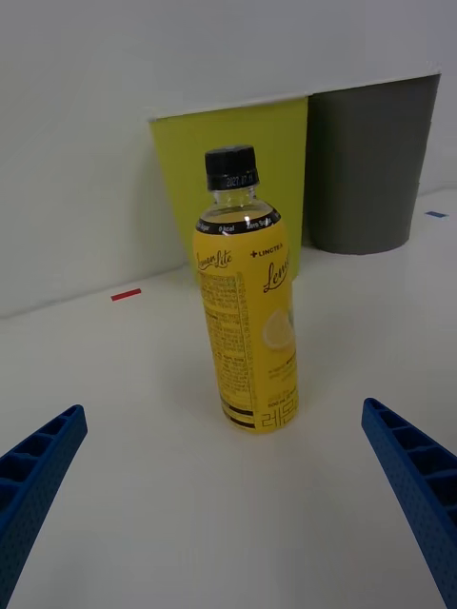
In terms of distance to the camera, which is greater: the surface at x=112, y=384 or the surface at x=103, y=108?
the surface at x=103, y=108
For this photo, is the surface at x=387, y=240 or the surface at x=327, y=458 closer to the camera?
the surface at x=327, y=458
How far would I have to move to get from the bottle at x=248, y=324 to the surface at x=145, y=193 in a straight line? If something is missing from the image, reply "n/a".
~39 cm
